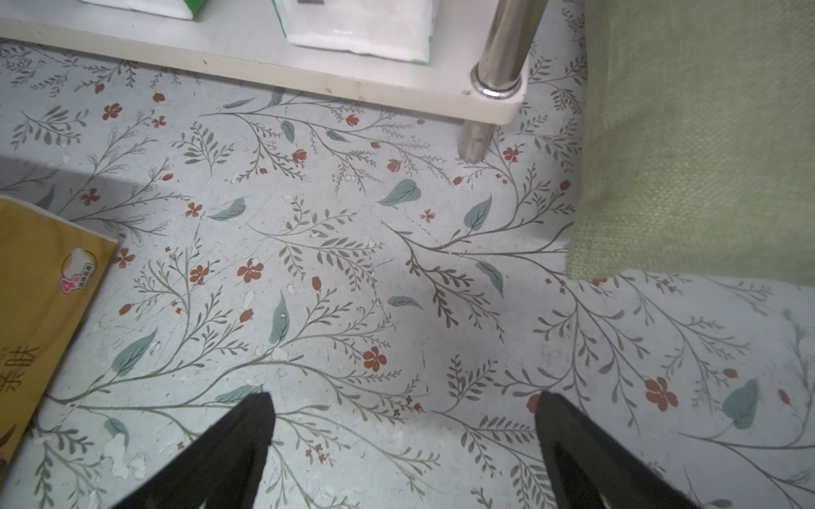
Gripper direction (vertical, image) to get closer to the pillow @ (697, 193): up.
In this photo, the way the pillow @ (697, 193) must go, left or right, to reach the floral table cover @ (335, 269) is left.
In distance from the camera, the floral table cover @ (335, 269) compared with the pillow @ (697, 193) is farther.
